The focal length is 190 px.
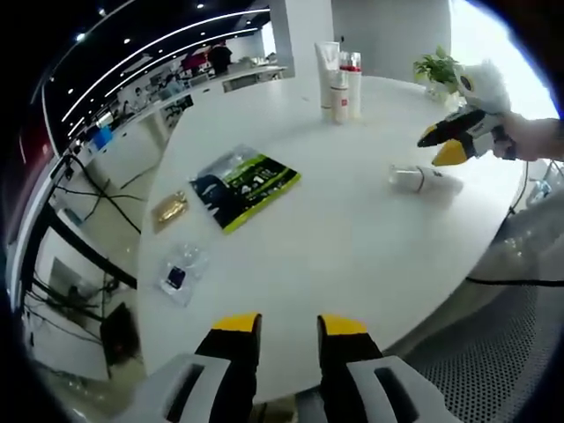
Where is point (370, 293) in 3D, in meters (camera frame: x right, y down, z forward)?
(0.068, 0.055, 0.143)

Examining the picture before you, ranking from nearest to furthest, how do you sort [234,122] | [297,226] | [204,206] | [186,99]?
1. [297,226]
2. [204,206]
3. [234,122]
4. [186,99]

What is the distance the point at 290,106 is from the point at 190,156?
11.76 inches

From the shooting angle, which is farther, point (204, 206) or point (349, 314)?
point (204, 206)

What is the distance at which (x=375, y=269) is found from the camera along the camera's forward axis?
15.6cm

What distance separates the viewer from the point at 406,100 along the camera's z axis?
0.49 meters

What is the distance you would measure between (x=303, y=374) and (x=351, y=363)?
0.263ft

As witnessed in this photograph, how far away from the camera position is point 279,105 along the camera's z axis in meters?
0.45

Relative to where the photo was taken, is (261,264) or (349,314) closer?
(349,314)

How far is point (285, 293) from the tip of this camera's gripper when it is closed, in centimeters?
3.0

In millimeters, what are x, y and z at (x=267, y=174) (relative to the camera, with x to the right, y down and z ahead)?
(-32, -76, 245)

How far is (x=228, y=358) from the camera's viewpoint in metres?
0.06

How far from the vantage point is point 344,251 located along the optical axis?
170mm

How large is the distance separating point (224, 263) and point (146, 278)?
0.11m

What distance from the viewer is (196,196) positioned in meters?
0.24

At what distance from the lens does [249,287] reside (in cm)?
16.0

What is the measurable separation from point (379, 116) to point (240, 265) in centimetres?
45.2

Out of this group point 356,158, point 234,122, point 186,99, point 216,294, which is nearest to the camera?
point 216,294

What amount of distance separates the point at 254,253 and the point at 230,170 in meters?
0.15

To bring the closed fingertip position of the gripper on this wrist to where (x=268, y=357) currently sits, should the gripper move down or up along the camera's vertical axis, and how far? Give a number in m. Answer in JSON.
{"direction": "down", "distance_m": 0.051}

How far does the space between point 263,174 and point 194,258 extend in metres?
0.14

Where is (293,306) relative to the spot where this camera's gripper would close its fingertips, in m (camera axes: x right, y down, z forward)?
(0.005, 0.013, 0.023)

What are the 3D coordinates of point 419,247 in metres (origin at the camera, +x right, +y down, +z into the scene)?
(0.133, 0.018, 0.161)

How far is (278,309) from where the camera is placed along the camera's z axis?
146 millimetres

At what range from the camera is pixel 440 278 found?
0.14m

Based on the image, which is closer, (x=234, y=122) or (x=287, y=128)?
(x=287, y=128)

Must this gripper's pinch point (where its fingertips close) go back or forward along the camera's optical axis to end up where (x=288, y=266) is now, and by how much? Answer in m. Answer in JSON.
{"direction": "forward", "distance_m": 0.044}
